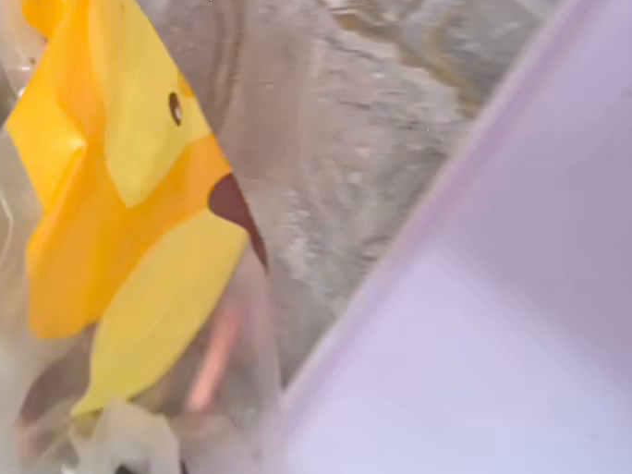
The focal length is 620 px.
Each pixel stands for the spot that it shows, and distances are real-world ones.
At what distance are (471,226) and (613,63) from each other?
0.044 metres

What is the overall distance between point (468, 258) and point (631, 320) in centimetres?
3.1

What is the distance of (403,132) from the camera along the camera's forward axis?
0.170 meters

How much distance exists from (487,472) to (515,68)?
0.086 metres

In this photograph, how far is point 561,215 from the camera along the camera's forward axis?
158 millimetres

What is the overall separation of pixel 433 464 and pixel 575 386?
35 mm

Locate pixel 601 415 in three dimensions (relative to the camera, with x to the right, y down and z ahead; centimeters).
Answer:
(5.5, 3.3, 15.7)

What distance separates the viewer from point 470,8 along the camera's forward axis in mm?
164

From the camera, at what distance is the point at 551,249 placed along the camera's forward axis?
0.159m

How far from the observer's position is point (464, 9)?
164mm

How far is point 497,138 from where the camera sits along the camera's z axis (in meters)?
0.159

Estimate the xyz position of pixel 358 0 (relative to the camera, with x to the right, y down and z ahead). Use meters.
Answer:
(0.010, -0.060, 0.173)

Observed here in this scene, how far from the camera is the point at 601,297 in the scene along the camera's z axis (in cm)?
15.6

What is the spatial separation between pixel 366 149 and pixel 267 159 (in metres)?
0.028

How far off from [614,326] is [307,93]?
0.084 meters

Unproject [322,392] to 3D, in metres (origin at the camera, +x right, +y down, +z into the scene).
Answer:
(-0.001, 0.036, 0.175)

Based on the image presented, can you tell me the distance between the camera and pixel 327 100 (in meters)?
0.176

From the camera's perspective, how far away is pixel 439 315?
166 millimetres
